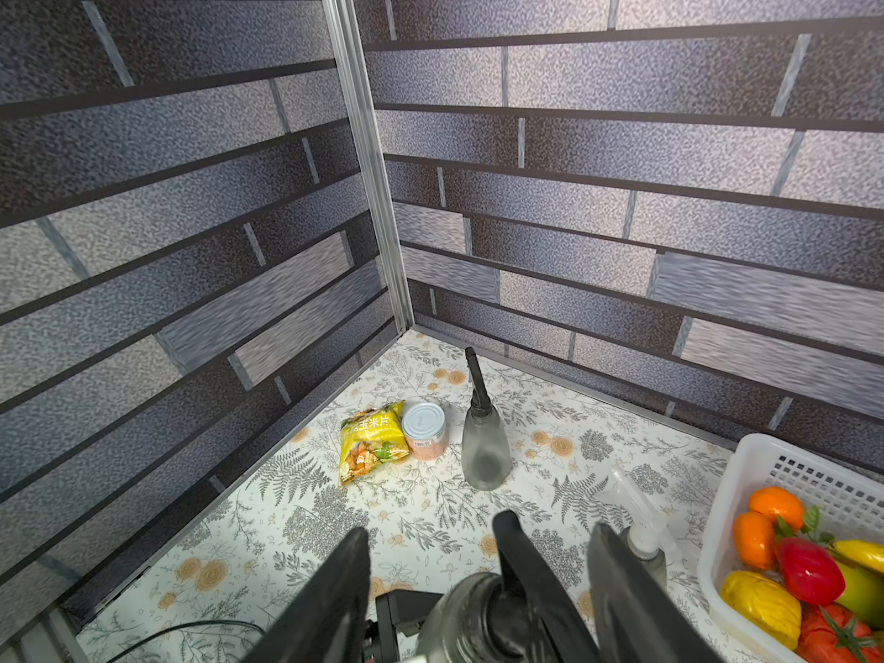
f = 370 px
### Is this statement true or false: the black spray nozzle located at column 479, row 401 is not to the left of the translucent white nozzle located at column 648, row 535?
false

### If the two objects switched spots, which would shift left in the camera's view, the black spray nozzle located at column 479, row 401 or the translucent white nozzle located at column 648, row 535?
the translucent white nozzle

